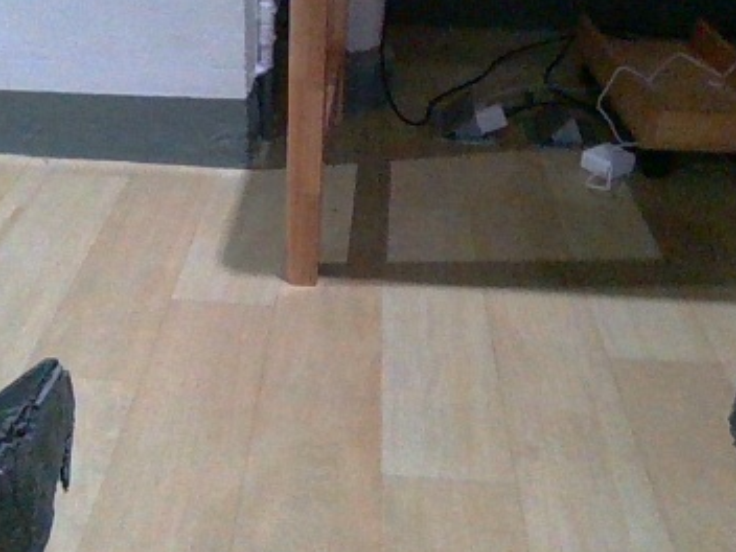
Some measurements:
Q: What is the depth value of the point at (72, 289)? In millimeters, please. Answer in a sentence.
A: The point at (72, 289) is at a depth of 955 mm.
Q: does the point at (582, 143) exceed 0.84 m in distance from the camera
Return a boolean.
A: true
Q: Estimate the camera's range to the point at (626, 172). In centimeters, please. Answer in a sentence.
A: In this image, the depth of the point at (626, 172) is roughly 125.0 cm.
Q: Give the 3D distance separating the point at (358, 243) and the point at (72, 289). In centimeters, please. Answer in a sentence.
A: A straight line from the point at (358, 243) to the point at (72, 289) would be 35.4 cm long.
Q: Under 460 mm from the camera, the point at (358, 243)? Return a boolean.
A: false
